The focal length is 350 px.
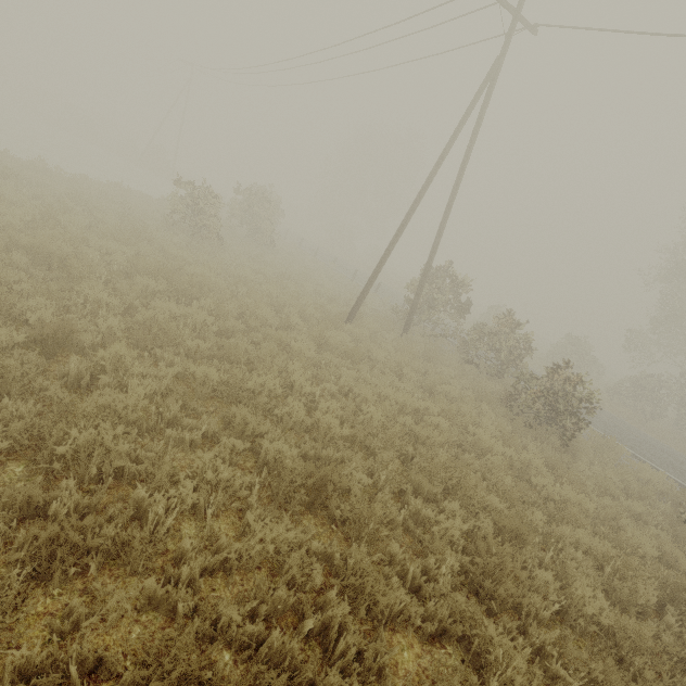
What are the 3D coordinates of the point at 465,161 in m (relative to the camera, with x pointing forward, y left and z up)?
(12.97, -4.57, 6.82)

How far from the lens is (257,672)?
268 centimetres

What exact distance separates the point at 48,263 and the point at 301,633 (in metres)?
8.75

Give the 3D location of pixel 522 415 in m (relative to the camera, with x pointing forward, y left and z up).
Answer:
(11.90, -6.16, -2.47)

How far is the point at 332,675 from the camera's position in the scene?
272 cm

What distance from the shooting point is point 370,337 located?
13027 millimetres

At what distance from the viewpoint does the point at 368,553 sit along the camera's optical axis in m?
4.28

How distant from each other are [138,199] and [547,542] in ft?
72.0

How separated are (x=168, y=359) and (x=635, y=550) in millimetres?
9644

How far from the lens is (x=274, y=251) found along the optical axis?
2085 centimetres

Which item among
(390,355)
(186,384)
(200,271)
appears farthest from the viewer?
(390,355)

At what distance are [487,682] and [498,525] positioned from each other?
2287 mm

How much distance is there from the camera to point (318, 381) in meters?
8.12

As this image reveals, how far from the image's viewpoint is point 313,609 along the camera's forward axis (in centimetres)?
319

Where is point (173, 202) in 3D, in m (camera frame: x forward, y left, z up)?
(14.49, 7.08, 5.87)

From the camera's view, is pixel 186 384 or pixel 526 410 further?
pixel 526 410

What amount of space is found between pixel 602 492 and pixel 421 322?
11.7 metres

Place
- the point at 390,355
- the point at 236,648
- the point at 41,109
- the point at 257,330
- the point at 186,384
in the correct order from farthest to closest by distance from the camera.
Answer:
the point at 41,109 > the point at 390,355 > the point at 257,330 > the point at 186,384 > the point at 236,648

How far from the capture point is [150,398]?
5255mm

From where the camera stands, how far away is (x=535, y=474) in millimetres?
7993

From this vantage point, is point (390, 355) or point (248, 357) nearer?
point (248, 357)
